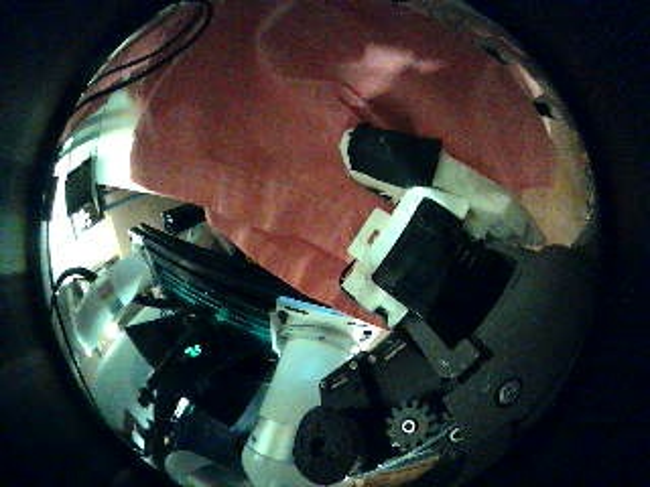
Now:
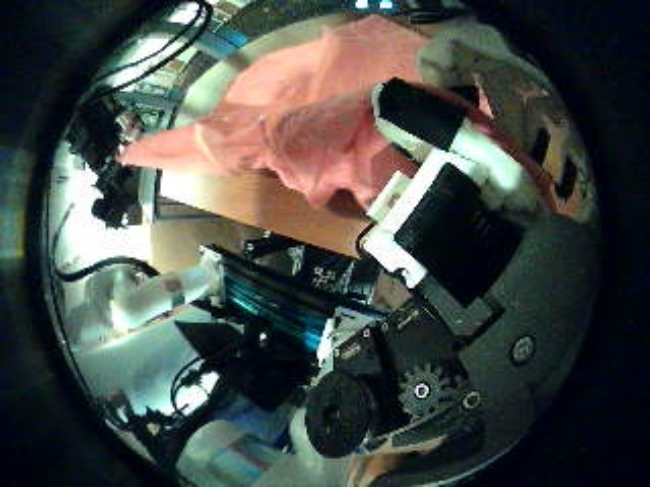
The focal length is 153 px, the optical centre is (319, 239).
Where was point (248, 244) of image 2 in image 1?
[167, 216]
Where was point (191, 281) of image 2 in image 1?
[123, 277]
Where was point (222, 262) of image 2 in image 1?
[148, 247]
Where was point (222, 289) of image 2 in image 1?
[156, 277]
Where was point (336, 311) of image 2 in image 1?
[278, 303]
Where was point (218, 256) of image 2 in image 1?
[143, 240]
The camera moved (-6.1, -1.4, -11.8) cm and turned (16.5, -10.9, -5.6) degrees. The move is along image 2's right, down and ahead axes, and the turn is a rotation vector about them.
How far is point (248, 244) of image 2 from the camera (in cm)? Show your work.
In image 1: (167, 216)
Lens distortion: too large to triangulate
Depth by eye: about 40.4 cm
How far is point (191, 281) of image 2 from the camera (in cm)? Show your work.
In image 1: (123, 277)
Lens distortion: too large to triangulate
Depth by eye: about 33.0 cm
